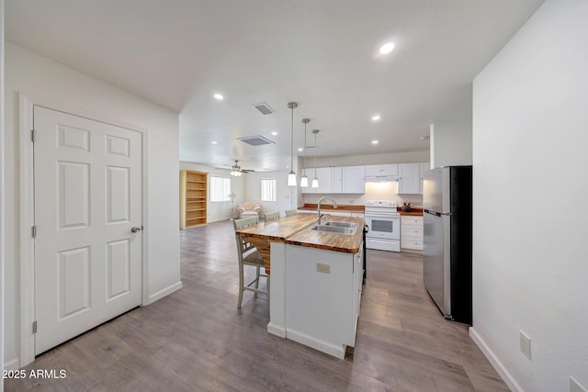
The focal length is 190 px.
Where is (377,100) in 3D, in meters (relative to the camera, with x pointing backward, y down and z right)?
(-2.29, -1.15, 1.00)

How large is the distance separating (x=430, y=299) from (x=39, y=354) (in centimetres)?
397

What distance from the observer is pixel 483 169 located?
1685 mm

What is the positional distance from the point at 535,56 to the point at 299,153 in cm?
430

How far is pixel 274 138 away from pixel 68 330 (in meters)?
3.56

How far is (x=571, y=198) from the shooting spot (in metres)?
0.99

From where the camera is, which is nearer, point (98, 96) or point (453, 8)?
point (453, 8)

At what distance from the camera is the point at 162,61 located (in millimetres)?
1643

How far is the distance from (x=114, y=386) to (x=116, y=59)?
100 inches

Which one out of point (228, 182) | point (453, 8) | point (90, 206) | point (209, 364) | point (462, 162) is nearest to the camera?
point (453, 8)

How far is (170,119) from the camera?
8.42 feet

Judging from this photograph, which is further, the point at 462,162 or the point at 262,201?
the point at 262,201

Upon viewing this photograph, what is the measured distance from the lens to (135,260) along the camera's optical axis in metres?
2.22

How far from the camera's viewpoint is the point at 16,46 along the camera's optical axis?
1.46 meters

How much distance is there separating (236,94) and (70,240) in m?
2.13

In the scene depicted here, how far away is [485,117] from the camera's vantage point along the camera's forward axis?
1668 mm

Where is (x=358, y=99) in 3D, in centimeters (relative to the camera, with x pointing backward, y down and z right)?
(-228, -115, 77)

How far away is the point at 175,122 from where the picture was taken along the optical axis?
264cm

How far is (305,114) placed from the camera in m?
2.68

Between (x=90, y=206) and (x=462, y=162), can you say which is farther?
(x=462, y=162)

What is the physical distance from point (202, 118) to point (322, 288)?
9.26ft

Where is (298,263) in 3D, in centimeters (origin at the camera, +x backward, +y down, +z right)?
(-176, 62, 4)

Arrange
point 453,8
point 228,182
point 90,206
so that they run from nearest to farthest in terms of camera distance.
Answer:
point 453,8, point 90,206, point 228,182
